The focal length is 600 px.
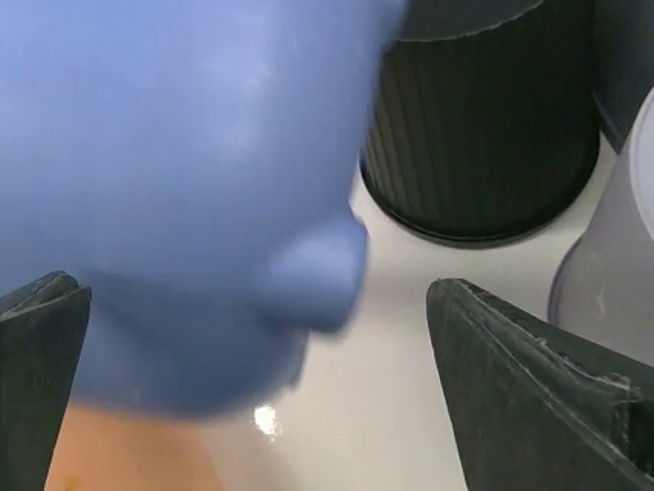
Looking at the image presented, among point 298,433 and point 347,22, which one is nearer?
point 347,22

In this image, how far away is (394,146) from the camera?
50.5 centimetres

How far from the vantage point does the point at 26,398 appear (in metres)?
0.110

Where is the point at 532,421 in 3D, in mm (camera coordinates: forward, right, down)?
(98, 32, 27)

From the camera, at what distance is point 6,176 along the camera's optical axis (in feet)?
0.471

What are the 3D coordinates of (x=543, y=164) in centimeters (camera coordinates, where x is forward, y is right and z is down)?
(51.5, 17.8, -6.8)

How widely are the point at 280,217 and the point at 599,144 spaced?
1.722 feet

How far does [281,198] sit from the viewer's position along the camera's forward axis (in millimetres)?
157

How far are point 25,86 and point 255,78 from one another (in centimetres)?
5.8

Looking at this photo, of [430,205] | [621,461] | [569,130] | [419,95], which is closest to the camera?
[621,461]

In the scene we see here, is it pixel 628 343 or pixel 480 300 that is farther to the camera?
pixel 628 343

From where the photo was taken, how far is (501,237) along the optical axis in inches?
23.42

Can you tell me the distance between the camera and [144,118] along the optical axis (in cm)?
14.8

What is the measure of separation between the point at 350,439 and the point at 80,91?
47.7 centimetres

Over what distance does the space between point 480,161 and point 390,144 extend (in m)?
0.073

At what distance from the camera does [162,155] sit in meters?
0.149

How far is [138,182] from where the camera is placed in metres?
0.149

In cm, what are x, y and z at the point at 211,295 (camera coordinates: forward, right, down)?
(16.2, -3.2, 1.4)

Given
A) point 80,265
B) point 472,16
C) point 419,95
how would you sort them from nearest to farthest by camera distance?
1. point 80,265
2. point 472,16
3. point 419,95

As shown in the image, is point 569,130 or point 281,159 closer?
point 281,159

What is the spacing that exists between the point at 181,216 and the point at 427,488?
0.451m

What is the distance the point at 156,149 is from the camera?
0.149m
